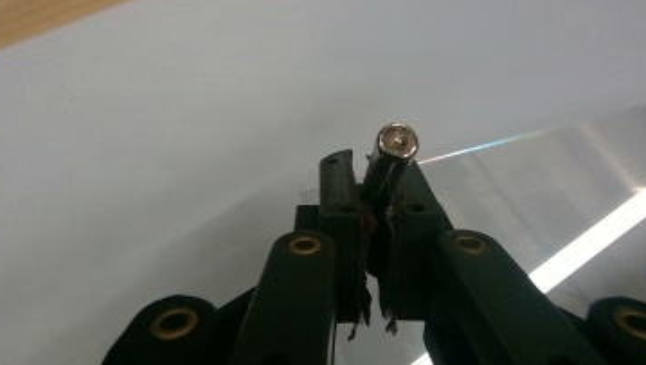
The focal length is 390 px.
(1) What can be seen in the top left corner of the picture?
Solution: It is a light brown strip that looks like wood.
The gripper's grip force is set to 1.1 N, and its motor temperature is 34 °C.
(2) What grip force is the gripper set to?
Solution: 1.1 N
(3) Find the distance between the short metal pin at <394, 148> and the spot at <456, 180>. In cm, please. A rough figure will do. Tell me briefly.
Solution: Straight line: 10 centimetres.
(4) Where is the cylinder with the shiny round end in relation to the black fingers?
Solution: It is between the tips of the two black fingers.
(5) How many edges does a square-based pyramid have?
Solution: A square-based pyramid has eight edges.
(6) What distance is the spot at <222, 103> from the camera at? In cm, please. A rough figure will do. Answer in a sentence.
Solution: That's 17 centimetres.
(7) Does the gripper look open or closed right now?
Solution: The gripper is nearly closed, with only a narrow gap between its fingers.
